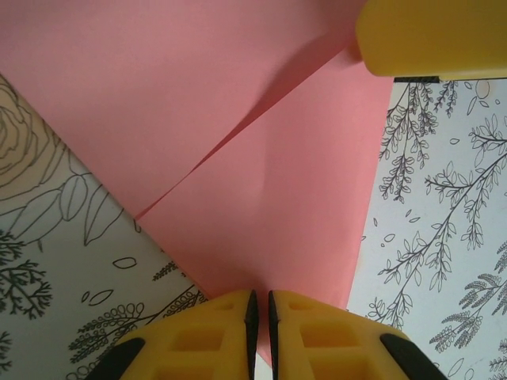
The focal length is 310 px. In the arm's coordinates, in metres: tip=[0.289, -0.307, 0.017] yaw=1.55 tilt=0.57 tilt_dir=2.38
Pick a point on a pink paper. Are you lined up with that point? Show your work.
Pink paper: at (268, 217)
Where the gripper would land: (260, 301)
Gap right in the picture ~ 0.002 m
Gap up in the picture ~ 0.027 m
Picture right, in the arm's axes = (cos(yaw), sin(yaw)) = (cos(1.55), sin(1.55)) = (0.021, 1.000)
Picture up, in the arm's axes = (-sin(yaw), cos(yaw)) = (-1.000, 0.021)
Move = gap right * picture right + gap up * picture up = 0.002 * (0.021, 1.000) + 0.027 * (-1.000, 0.021) = (-0.027, 0.003) m
Target = tip + move = (0.289, -0.307) + (-0.027, 0.003) = (0.262, -0.304) m
Length of the move = sqrt((-0.027)**2 + 0.003**2) = 0.027 m
Lined up (within 0.02 m)? 0.027 >= 0.02, so no
